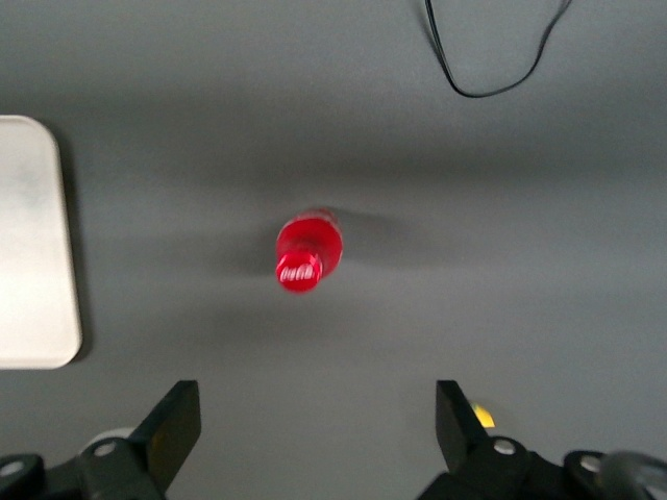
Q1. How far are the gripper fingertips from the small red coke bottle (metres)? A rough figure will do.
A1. 0.12 m

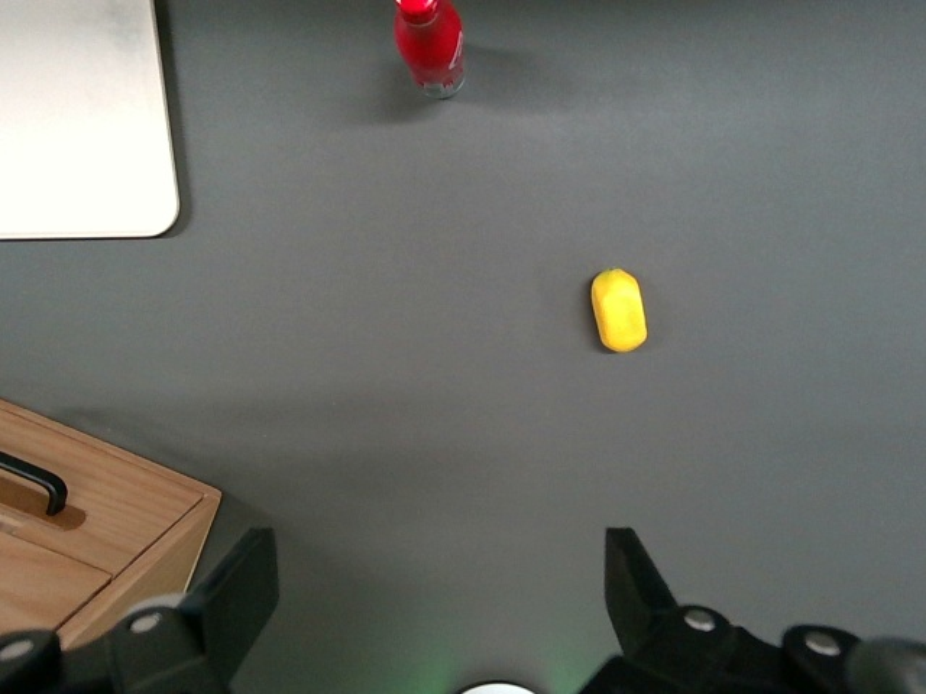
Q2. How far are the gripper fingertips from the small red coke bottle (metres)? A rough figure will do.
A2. 0.36 m

